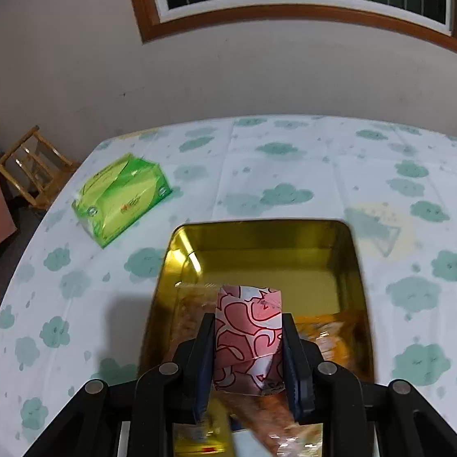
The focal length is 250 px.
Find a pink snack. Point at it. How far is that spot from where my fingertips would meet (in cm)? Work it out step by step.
Where the fingertips would meet: pixel (248, 322), depth ≈ 13.1 cm
Pink snack: pixel (248, 313), depth ≈ 10.5 cm
Forward = object depth - fingertip depth = 10.5 - 13.1 = -2.6 cm
Right of the fingertips ≈ 0.0 cm
Down from the fingertips ≈ -1.1 cm
Total distance = √(forward² + right² + down²) = √((-2.6)² + 0.0² + (-1.1)²) = 2.8 cm
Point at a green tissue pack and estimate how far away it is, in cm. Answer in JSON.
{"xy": [114, 197], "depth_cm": 29.5}
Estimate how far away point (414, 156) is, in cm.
36.0
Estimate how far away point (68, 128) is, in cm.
106.5
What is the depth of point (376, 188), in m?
0.32
